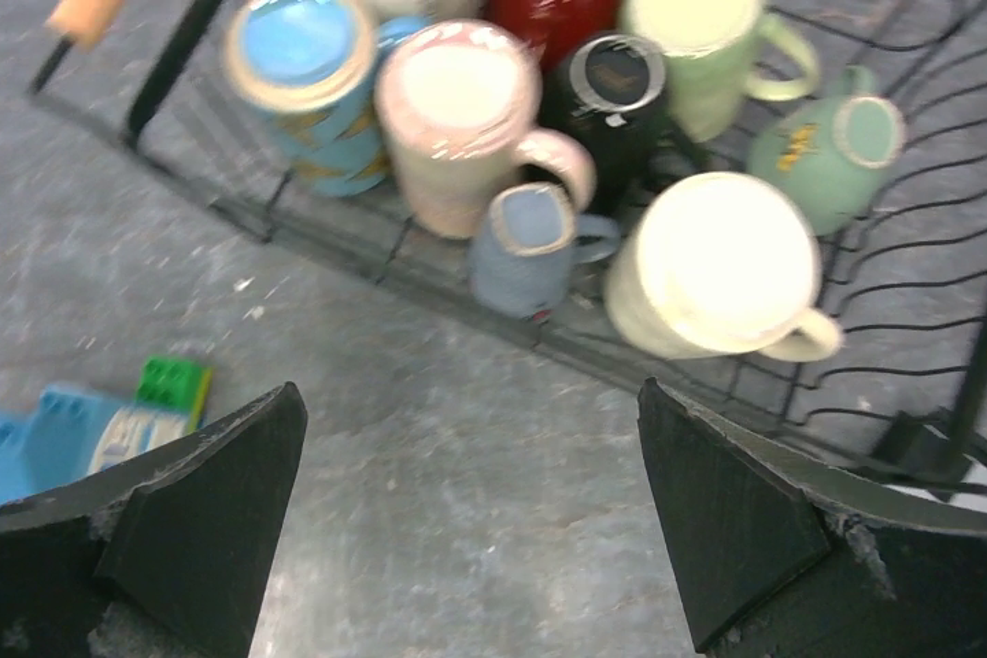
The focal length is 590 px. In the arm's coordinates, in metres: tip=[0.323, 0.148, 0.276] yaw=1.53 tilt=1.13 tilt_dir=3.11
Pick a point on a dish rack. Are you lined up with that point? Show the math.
Dish rack: at (924, 263)
Where the gripper would land if lowered vertically: (482, 450)
Error right in the image ~ 0.326 m
Error up in the image ~ 0.133 m
Image right, in the arm's axes = (cos(yaw), sin(yaw)) = (cos(1.53), sin(1.53)) = (0.041, 0.999)
Image up, in the arm's axes = (-sin(yaw), cos(yaw)) = (-0.999, 0.041)
Move = error right * image right + error up * image up = 0.326 * (0.041, 0.999) + 0.133 * (-0.999, 0.041) = (-0.120, 0.331) m
Target = tip + move = (0.323, 0.148) + (-0.120, 0.331) = (0.203, 0.479) m
Length of the move = sqrt((-0.120)**2 + 0.331**2) = 0.352 m
Lined up (within 0.02 m)? 0.352 >= 0.02, so no
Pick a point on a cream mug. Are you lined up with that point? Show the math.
Cream mug: at (714, 274)
Where the gripper would land if lowered vertically: (482, 450)
Error right in the image ~ 0.126 m
Error up in the image ~ 0.086 m
Image right, in the arm's axes = (cos(yaw), sin(yaw)) = (cos(1.53), sin(1.53)) = (0.041, 0.999)
Image up, in the arm's axes = (-sin(yaw), cos(yaw)) = (-0.999, 0.041)
Move = error right * image right + error up * image up = 0.126 * (0.041, 0.999) + 0.086 * (-0.999, 0.041) = (-0.081, 0.129) m
Target = tip + move = (0.323, 0.148) + (-0.081, 0.129) = (0.242, 0.277) m
Length of the move = sqrt((-0.081)**2 + 0.129**2) = 0.152 m
Lined up (within 0.02 m)? 0.152 >= 0.02, so no
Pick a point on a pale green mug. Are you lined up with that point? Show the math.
Pale green mug: at (823, 154)
Where the gripper would land if lowered vertically: (482, 450)
Error right in the image ~ 0.211 m
Error up in the image ~ 0.174 m
Image right, in the arm's axes = (cos(yaw), sin(yaw)) = (cos(1.53), sin(1.53)) = (0.041, 0.999)
Image up, in the arm's axes = (-sin(yaw), cos(yaw)) = (-0.999, 0.041)
Move = error right * image right + error up * image up = 0.211 * (0.041, 0.999) + 0.174 * (-0.999, 0.041) = (-0.165, 0.218) m
Target = tip + move = (0.323, 0.148) + (-0.165, 0.218) = (0.158, 0.366) m
Length of the move = sqrt((-0.165)**2 + 0.218**2) = 0.273 m
Lined up (within 0.02 m)? 0.273 >= 0.02, so no
